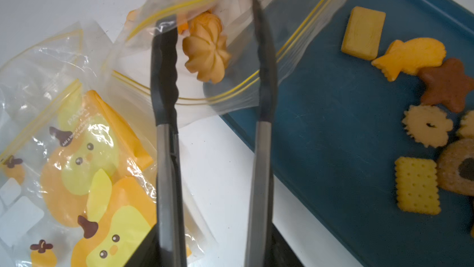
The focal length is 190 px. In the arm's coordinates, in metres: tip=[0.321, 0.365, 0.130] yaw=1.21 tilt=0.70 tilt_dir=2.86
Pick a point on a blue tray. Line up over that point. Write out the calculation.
Blue tray: at (341, 139)
Spot straight below the gripper: (218, 202)
Error right in the picture ≈ 0.131 m
Error up in the picture ≈ 0.063 m
Picture right, in the arm's axes = (cos(yaw), sin(yaw)) = (cos(1.21), sin(1.21)) = (0.353, 0.936)
Picture up, in the arm's axes = (-sin(yaw), cos(yaw)) = (-0.936, 0.353)
Move = error right × picture right + error up × picture up = 0.131 × (0.353, 0.936) + 0.063 × (-0.936, 0.353) = (-0.013, 0.145) m
Goal = tip + move = (0.321, 0.365) + (-0.013, 0.145) = (0.308, 0.510) m
Length of the move = √((-0.013)² + 0.145²) = 0.146 m
Lined up before the move (within 0.02 m)? 0.146 ≥ 0.02, so no
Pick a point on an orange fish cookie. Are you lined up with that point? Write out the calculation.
Orange fish cookie: at (420, 52)
Spot straight below the gripper: (218, 202)
Error right in the picture ≈ 0.213 m
Error up in the picture ≈ 0.144 m
Picture right, in the arm's axes = (cos(yaw), sin(yaw)) = (cos(1.21), sin(1.21)) = (0.353, 0.936)
Picture up, in the arm's axes = (-sin(yaw), cos(yaw)) = (-0.936, 0.353)
Move = error right × picture right + error up × picture up = 0.213 × (0.353, 0.936) + 0.144 × (-0.936, 0.353) = (-0.060, 0.250) m
Goal = tip + move = (0.321, 0.365) + (-0.060, 0.250) = (0.261, 0.615) m
Length of the move = √((-0.060)² + 0.250²) = 0.257 m
Lined up (within 0.02 m)? 0.257 ≥ 0.02, so no
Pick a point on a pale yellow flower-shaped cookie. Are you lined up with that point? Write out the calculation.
Pale yellow flower-shaped cookie: at (428, 126)
Spot straight below the gripper: (218, 202)
Error right in the picture ≈ 0.213 m
Error up in the picture ≈ 0.074 m
Picture right, in the arm's axes = (cos(yaw), sin(yaw)) = (cos(1.21), sin(1.21)) = (0.353, 0.936)
Picture up, in the arm's axes = (-sin(yaw), cos(yaw)) = (-0.936, 0.353)
Move = error right × picture right + error up × picture up = 0.213 × (0.353, 0.936) + 0.074 × (-0.936, 0.353) = (0.006, 0.225) m
Goal = tip + move = (0.321, 0.365) + (0.006, 0.225) = (0.327, 0.590) m
Length of the move = √(0.006² + 0.225²) = 0.225 m
Lined up (within 0.02 m)? 0.225 ≥ 0.02, so no
